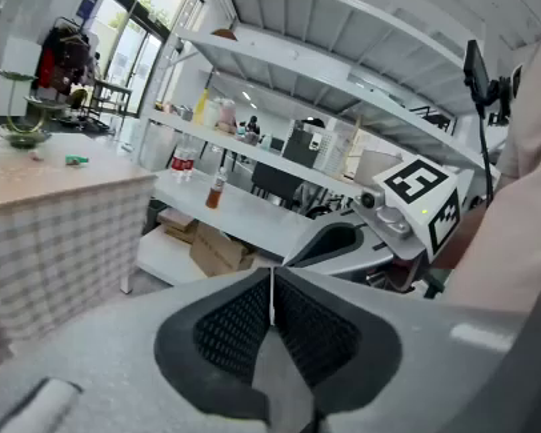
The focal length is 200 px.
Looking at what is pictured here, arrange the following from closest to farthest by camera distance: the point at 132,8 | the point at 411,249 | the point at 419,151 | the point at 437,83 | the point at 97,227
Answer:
the point at 411,249, the point at 97,227, the point at 437,83, the point at 419,151, the point at 132,8

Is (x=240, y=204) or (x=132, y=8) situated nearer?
(x=240, y=204)

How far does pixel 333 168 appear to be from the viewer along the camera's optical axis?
1.00m

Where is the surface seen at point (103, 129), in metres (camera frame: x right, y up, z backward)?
(-2.828, 1.299, -2.602)

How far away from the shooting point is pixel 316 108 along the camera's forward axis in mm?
1250

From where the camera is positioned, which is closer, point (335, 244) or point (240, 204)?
point (335, 244)

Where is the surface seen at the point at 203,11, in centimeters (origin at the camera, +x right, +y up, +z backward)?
(-217.0, 613.6, -401.8)

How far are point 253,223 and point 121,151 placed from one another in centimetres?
242.6

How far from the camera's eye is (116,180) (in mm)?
641

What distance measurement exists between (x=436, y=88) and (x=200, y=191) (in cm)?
173.8

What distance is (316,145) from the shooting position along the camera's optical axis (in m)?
0.98

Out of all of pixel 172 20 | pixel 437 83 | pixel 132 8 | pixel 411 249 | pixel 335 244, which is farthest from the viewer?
pixel 172 20

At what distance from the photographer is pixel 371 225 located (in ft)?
0.67

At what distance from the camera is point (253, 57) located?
0.68 metres

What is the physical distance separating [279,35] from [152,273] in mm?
1824

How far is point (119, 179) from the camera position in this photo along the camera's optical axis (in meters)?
0.65

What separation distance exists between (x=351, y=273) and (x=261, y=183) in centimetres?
153.4

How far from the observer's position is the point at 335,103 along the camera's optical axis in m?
1.02

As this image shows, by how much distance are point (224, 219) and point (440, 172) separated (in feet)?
3.10

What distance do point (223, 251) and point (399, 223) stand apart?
1.10 meters

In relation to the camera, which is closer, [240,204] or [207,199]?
[207,199]

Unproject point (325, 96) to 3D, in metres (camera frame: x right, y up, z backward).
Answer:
(0.313, 0.659, -0.968)

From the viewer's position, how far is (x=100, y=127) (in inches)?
101.31
